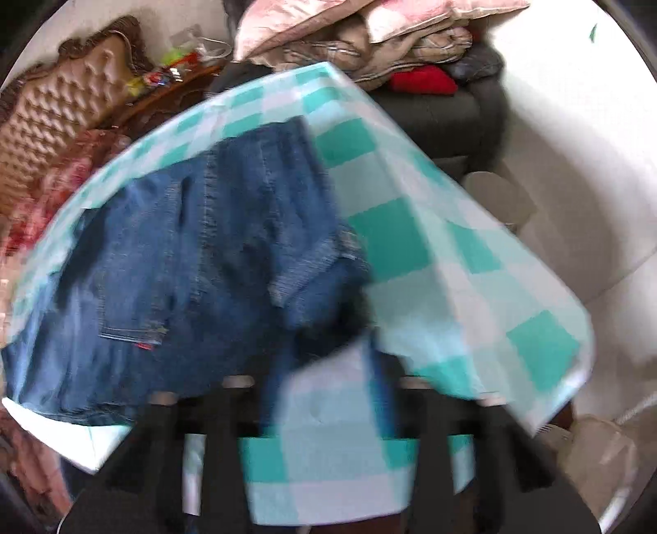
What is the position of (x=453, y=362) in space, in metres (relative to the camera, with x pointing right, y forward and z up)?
(0.067, 0.121, -0.049)

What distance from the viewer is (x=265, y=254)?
0.137 meters

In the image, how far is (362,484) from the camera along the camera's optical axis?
10.0 centimetres

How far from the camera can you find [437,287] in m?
0.138

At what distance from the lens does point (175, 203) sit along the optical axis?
0.166 meters

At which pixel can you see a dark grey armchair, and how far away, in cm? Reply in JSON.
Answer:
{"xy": [451, 115], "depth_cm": 53.1}

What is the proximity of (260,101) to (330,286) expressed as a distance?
0.334 m

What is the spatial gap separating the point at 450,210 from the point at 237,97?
37.0cm

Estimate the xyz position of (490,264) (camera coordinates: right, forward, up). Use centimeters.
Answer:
(14.0, 19.1, 0.6)

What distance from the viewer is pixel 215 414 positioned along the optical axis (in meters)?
0.062

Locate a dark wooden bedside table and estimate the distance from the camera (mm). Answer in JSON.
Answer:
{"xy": [164, 96], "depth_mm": 676}

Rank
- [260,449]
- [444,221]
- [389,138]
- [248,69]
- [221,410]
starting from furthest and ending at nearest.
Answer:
[248,69]
[389,138]
[444,221]
[260,449]
[221,410]

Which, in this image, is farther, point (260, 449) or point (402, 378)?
point (260, 449)

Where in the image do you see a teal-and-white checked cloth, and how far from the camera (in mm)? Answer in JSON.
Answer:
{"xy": [431, 246], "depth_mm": 149}

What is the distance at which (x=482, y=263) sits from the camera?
192 millimetres

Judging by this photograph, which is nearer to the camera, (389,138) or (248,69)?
(389,138)

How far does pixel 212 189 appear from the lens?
0.516 feet

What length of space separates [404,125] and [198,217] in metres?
0.593

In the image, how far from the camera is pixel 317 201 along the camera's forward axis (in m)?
0.132

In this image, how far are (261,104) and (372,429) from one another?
0.386m
